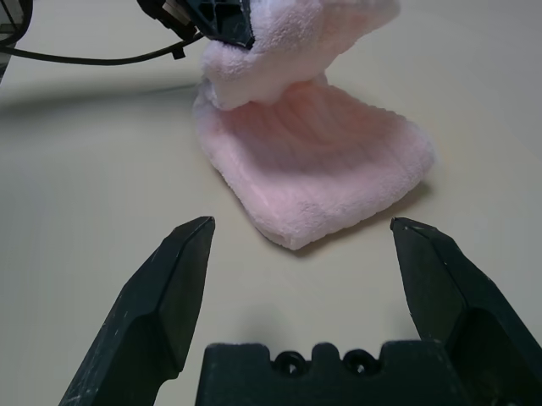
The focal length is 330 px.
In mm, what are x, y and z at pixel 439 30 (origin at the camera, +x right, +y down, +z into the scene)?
(259, -263, 498)

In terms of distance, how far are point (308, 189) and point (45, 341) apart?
0.161 meters

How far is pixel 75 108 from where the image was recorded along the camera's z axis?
289mm

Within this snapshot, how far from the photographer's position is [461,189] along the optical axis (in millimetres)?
239

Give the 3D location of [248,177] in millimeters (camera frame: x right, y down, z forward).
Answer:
(-13, -17, 219)

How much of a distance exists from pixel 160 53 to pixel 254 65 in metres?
0.242

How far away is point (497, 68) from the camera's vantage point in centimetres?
40.2

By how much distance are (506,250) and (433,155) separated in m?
0.076

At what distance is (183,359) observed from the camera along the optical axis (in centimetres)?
8.7

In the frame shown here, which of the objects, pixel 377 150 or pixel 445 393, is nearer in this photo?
pixel 445 393

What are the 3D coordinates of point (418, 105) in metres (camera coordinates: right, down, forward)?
(0.147, -0.096, 0.324)

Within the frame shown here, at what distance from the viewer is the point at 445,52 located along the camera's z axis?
0.430m

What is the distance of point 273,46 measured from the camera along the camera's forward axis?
162 mm

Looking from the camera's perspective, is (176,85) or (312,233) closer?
(312,233)

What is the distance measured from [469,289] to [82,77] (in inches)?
14.80

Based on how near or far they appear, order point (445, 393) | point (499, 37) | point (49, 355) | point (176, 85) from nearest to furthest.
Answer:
point (445, 393) < point (49, 355) < point (176, 85) < point (499, 37)

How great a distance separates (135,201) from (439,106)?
0.295 metres

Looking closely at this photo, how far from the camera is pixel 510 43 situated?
471mm

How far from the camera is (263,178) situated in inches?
8.62

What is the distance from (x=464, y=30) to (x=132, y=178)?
1.765 feet

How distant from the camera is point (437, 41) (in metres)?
0.461

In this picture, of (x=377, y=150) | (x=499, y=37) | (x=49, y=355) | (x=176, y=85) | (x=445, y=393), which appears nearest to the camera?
(x=445, y=393)

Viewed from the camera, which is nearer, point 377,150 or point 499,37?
point 377,150
